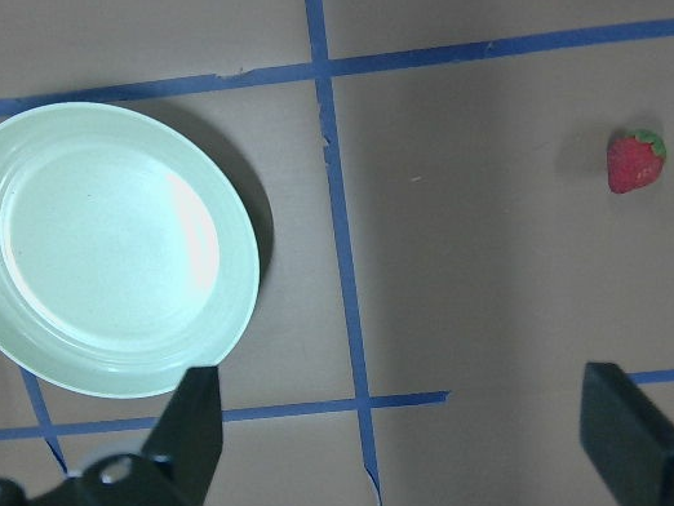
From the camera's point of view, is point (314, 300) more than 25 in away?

no

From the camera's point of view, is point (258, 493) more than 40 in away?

no

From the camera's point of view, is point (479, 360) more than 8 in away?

yes

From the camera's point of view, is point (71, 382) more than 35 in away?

no

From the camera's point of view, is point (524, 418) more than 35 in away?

no

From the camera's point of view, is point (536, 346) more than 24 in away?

no

